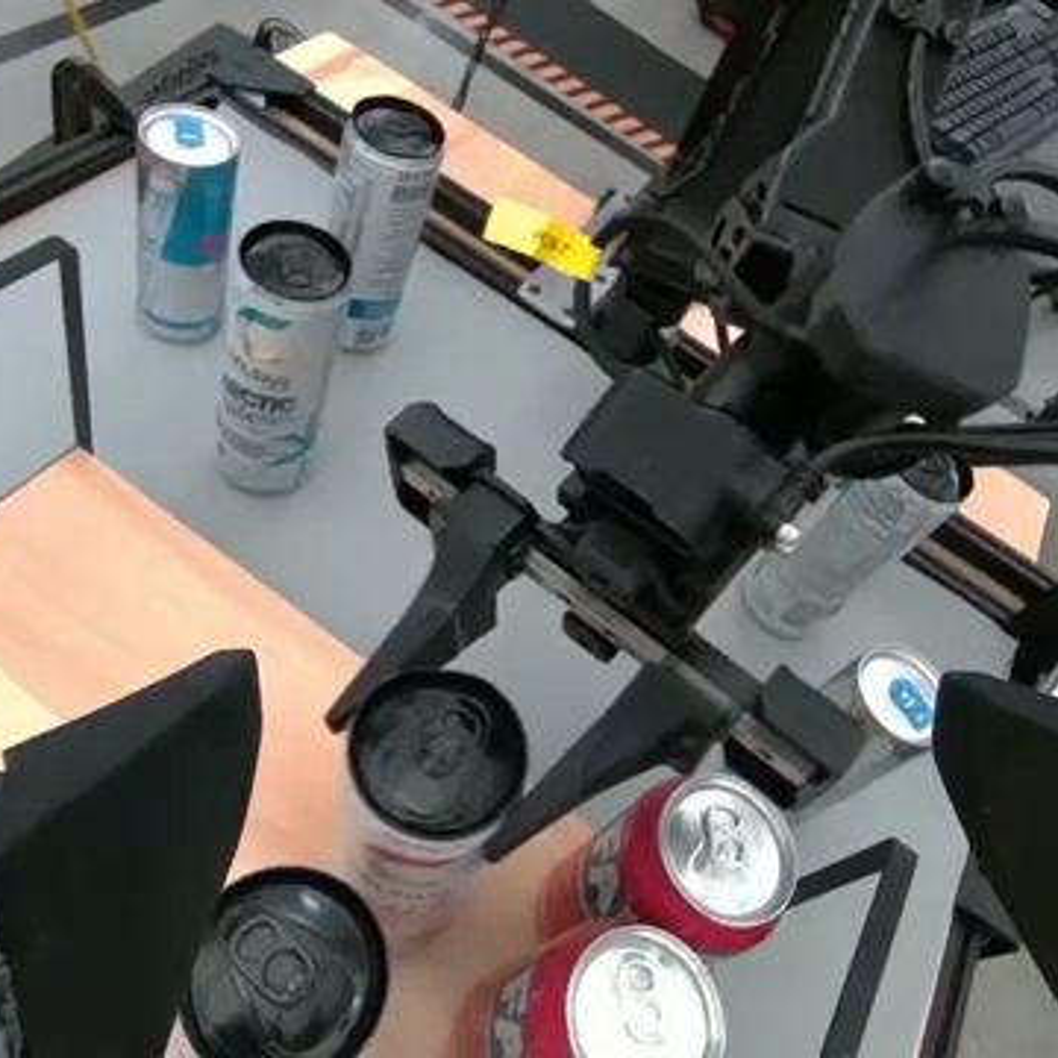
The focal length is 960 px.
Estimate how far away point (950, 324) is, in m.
0.264
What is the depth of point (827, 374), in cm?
28.5
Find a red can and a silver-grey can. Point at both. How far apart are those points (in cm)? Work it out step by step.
Red can: at (683, 868), depth ≈ 32.5 cm
Silver-grey can: at (292, 260), depth ≈ 45.0 cm
Difference in the image plane ≈ 29.3 cm
Depth difference = 45.0 − 32.5 = 12.5 cm
Distance = √(difference in the image plane² + depth difference²) = √(29.3² + 12.5²) = 31.9 cm
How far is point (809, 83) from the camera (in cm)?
50.7
